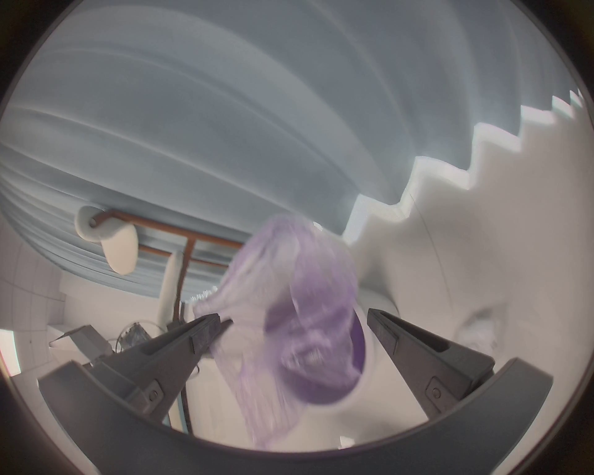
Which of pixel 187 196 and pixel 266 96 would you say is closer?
pixel 266 96

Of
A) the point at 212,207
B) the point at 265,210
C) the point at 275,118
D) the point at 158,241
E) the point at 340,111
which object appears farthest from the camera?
the point at 158,241

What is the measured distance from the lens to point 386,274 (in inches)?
14.95

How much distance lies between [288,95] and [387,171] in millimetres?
222

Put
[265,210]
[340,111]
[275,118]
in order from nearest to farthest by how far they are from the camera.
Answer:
1. [340,111]
2. [275,118]
3. [265,210]

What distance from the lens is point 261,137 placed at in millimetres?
258

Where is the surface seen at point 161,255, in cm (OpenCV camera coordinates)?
(-63.4, 7.9, 61.3)

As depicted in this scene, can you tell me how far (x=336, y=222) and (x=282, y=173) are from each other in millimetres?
211

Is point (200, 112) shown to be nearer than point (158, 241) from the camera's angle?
Yes

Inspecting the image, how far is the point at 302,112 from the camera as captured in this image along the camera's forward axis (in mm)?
184

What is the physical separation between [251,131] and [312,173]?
15.6cm

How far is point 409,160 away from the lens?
30.3 cm

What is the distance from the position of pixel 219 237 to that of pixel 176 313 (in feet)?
0.963

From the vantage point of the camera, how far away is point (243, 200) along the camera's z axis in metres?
0.441

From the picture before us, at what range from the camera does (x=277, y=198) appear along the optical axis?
319 mm

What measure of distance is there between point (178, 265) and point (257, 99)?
0.480 m

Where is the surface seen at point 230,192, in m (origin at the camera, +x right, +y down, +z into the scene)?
(-0.179, -0.126, 0.410)

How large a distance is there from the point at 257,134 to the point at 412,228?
16.18 inches

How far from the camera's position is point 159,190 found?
31.3 centimetres

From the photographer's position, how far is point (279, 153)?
0.287m

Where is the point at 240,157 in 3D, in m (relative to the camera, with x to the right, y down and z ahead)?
(-0.096, -0.140, 0.252)

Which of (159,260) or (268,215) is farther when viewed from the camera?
(159,260)

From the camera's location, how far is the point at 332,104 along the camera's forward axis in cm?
16.1
